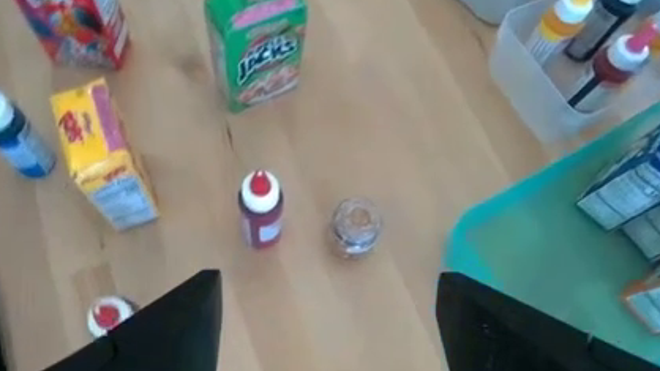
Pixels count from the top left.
Q1. The gripper needs to line up with the container located at (532, 84); what side-to-side move does that take?
A1. 0.218m to the right.

Q2. Robot self-check: advance 1m in gripper direction; still short of the container located at (532, 84)? True or false?
A2. False.

Q3. Should you shift left or right to be lined up with the yellow carton located at (105, 163)?
A3. Left.

Q4. What forward distance along the gripper's pointing direction separates the fingertips from the yellow carton located at (105, 163)?
A4. 0.237m.

